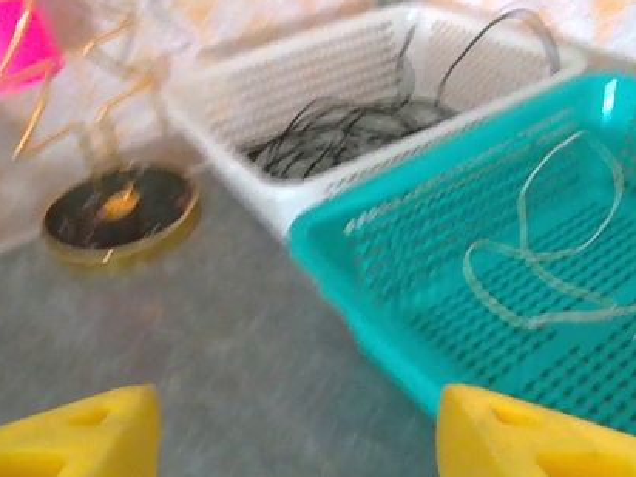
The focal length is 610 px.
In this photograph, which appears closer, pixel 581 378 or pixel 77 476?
pixel 77 476

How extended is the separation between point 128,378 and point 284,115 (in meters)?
0.35

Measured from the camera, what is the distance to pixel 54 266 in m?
0.55

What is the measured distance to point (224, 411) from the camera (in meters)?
0.42

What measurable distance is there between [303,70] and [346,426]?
0.41 m

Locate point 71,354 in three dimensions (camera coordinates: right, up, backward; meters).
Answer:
(-0.191, -0.089, -0.469)

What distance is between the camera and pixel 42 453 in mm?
71

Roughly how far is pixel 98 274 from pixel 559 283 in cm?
38.9

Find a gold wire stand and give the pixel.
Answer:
(107,209)

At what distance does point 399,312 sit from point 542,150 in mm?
187

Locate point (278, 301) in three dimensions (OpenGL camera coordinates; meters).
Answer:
(-0.032, -0.050, -0.491)

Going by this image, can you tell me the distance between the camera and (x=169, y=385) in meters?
0.44

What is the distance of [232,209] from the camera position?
23.48 inches

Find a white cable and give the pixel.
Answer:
(554,240)

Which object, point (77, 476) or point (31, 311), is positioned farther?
point (31, 311)

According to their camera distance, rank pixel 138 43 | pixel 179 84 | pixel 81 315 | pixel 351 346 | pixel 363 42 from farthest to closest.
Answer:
pixel 363 42
pixel 138 43
pixel 179 84
pixel 81 315
pixel 351 346

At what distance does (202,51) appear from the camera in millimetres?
681

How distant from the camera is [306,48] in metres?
0.66

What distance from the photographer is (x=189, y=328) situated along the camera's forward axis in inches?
18.87
